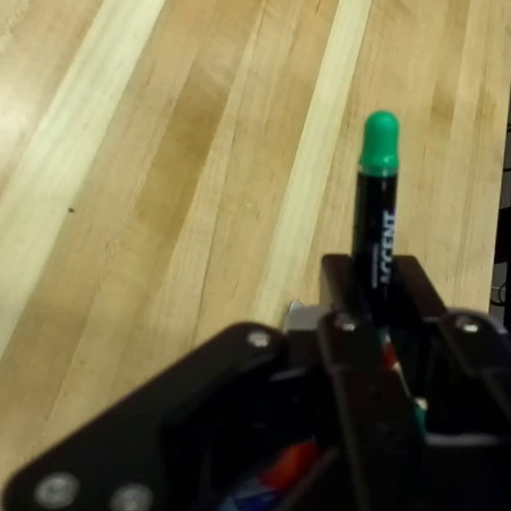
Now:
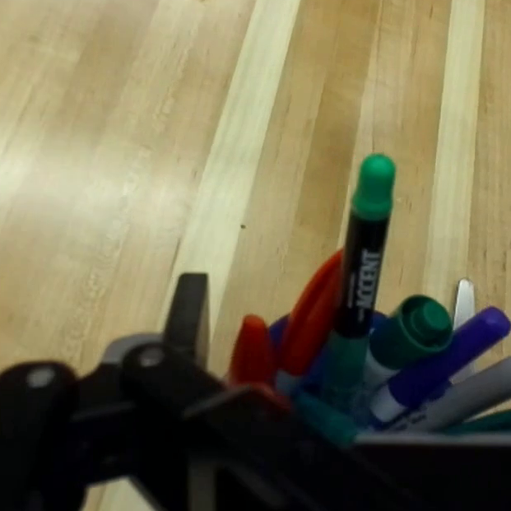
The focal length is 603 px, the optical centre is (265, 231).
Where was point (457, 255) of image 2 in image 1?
[294, 274]
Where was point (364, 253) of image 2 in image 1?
moved
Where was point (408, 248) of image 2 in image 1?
[248, 259]
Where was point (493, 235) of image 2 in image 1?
hidden
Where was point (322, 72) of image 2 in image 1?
[194, 45]
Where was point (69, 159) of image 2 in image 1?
out of view
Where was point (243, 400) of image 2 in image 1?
on the gripper
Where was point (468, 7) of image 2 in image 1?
[353, 13]
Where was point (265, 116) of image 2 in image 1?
[121, 82]
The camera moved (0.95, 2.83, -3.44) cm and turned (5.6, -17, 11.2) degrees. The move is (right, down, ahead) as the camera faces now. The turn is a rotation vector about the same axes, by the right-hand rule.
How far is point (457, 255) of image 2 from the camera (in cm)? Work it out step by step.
Same point in image 1: (294, 274)
Lens distortion: small
With the camera's turn undone = (294, 274) rotated by (-5.6, 17, -11.2) degrees = (497, 313)
Disparity in y = 313 - 255 = 58 px
Pixels from centre = 313 - 231 = 82 px
Depth = (focal length * move down - pixels from centre * move ahead) / disparity = (603 * 2.83 - 82 * (-3.44)) / 58 = (1706.49 - (-282.08)) / 58 = 1988.57 / 58 = 34.3 cm
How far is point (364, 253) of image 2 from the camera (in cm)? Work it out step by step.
Same point in image 1: it moved, so can't triangulate
Depth by eye: about 15.5 cm
